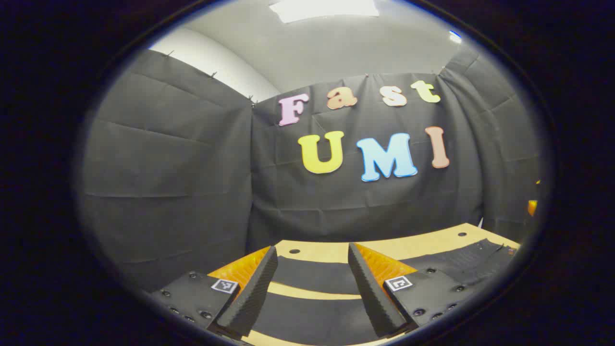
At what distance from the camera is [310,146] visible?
85.1 cm

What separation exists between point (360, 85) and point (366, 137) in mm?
385

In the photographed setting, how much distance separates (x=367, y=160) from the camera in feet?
2.395

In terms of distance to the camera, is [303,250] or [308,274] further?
[303,250]

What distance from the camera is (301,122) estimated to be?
88.0 cm

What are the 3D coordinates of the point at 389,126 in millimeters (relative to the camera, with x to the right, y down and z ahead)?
(433, -289, 689)

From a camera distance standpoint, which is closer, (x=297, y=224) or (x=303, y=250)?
(x=303, y=250)

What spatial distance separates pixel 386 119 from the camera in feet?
2.276

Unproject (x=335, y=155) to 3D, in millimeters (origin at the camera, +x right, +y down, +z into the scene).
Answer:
(146, -116, 796)

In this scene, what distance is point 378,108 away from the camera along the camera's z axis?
71.0cm

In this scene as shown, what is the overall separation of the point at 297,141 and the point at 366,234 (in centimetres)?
72.0

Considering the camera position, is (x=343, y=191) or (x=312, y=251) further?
(x=343, y=191)

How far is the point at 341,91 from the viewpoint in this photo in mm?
788

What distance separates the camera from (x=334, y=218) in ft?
2.569

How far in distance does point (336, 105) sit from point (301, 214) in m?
0.758

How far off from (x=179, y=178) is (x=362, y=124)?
38.89 inches

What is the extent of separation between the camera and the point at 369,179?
72.4 cm

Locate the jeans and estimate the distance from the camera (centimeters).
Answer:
(307, 276), 39.5 centimeters
